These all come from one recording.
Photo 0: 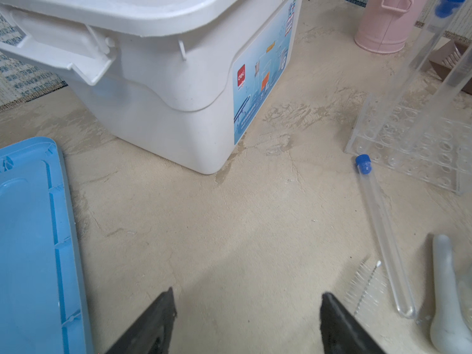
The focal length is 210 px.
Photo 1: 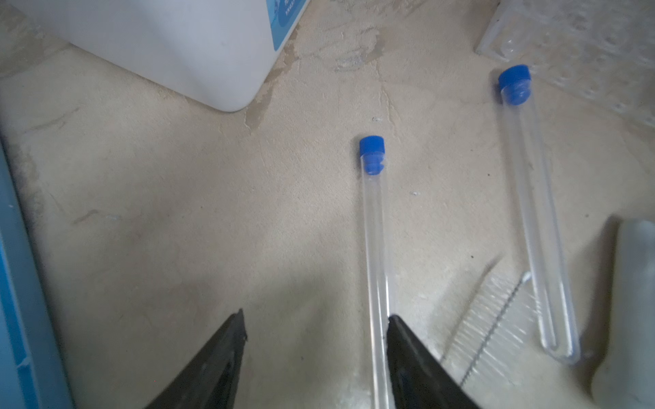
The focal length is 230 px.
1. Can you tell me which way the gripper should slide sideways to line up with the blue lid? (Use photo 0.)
left
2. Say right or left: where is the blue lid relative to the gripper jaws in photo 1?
right
